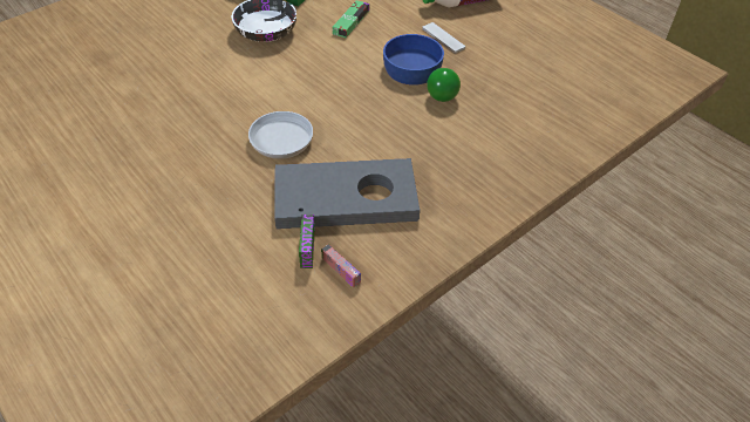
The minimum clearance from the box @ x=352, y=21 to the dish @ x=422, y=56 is 0.08 m.
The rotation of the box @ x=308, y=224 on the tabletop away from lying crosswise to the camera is 89°.
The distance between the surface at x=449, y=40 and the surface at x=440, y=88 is 0.15 m.
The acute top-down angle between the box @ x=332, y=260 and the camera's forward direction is 43°.
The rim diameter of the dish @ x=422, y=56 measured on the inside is 0.08 m.
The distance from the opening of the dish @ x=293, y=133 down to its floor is 0.01 m.
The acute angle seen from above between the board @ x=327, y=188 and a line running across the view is 5°.
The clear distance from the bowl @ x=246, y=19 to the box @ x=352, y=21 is 0.05 m.
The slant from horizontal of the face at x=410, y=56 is 0°.
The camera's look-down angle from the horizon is 49°.
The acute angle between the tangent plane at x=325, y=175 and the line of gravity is 90°.
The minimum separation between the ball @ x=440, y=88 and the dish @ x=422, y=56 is 0.01 m.
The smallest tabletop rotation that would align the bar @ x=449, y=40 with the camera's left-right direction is 53°.
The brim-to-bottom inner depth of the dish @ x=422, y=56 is 0.02 m.
